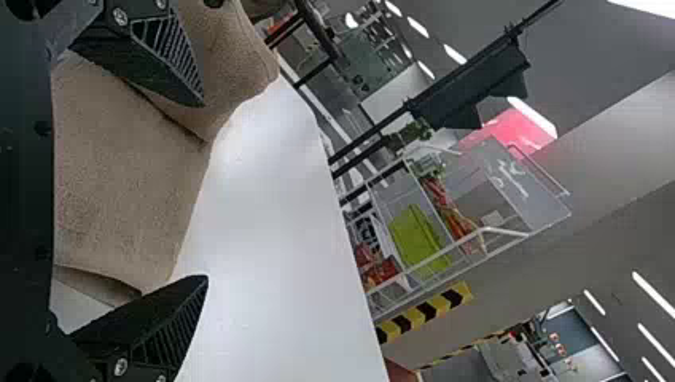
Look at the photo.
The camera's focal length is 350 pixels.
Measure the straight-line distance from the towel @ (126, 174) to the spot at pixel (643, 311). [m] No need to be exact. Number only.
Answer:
7.9
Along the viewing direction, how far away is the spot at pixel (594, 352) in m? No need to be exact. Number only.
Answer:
8.7
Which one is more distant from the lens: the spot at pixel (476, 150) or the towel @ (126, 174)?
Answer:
spot at pixel (476, 150)
